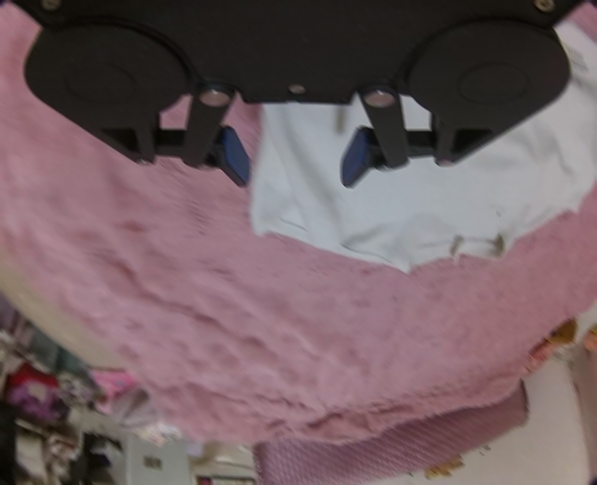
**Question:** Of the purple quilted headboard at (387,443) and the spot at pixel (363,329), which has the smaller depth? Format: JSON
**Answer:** {"answer": "spot at pixel (363,329)"}

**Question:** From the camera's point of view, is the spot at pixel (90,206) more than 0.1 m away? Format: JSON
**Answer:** {"answer": true}

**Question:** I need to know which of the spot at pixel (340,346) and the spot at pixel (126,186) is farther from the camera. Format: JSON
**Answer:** {"answer": "spot at pixel (340,346)"}

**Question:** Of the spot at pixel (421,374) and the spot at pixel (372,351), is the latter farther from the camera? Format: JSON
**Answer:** {"answer": false}

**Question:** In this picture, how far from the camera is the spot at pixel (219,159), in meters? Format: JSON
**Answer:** {"answer_m": 0.098}

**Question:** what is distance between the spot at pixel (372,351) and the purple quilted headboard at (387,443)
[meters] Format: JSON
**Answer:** {"answer_m": 1.242}

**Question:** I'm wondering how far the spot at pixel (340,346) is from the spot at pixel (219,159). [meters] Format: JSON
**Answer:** {"answer_m": 0.415}

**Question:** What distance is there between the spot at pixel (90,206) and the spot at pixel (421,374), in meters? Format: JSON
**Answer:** {"answer_m": 0.911}

